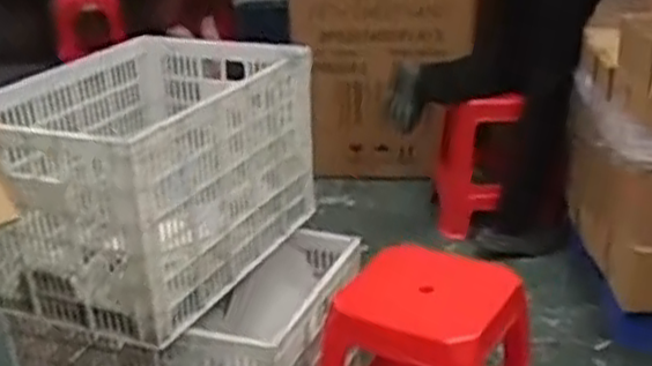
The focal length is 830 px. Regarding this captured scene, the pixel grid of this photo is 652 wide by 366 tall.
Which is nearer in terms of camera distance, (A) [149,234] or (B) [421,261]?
(A) [149,234]

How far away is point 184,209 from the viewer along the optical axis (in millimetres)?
1512

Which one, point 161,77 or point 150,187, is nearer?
point 150,187

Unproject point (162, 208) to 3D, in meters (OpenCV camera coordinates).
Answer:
(-0.285, 0.044, 1.453)

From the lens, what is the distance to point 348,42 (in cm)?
276.9

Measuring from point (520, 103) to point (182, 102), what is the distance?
1.013 m

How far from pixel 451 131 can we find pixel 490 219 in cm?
30.6

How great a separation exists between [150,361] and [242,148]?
0.453 metres

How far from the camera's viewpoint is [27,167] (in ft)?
4.656

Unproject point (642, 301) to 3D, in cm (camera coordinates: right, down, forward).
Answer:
(78.6, 29.6, 207.4)

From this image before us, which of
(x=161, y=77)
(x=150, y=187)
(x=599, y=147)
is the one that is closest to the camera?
(x=150, y=187)

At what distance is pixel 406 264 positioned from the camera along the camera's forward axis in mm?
1637

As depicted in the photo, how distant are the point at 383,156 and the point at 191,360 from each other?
1.388 metres

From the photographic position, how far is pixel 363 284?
152.8 centimetres

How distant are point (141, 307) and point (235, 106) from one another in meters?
0.422

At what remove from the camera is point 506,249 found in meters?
2.556

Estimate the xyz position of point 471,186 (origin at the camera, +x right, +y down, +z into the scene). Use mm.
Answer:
(446, 11, 2565)

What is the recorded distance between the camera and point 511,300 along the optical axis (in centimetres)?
151.5

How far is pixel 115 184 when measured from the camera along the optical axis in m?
1.352

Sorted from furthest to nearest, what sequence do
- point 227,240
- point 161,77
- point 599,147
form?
point 599,147, point 161,77, point 227,240

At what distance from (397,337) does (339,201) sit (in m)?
1.362

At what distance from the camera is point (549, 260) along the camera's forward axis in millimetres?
2308

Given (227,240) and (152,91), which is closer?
(227,240)
